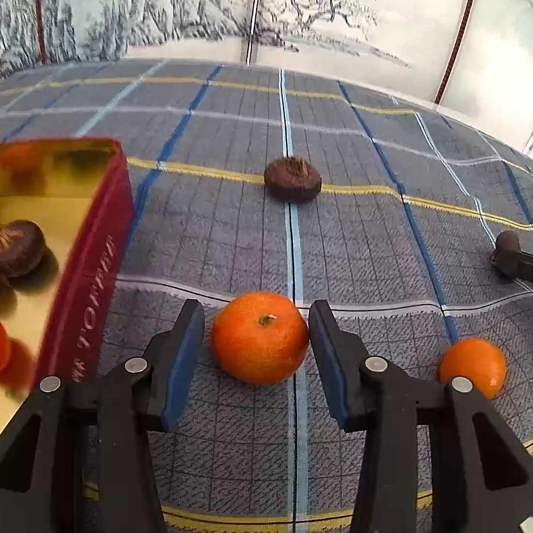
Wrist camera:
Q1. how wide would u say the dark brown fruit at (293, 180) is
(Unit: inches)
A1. 1.6 inches.

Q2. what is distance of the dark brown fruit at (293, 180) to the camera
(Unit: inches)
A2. 7.9 inches.

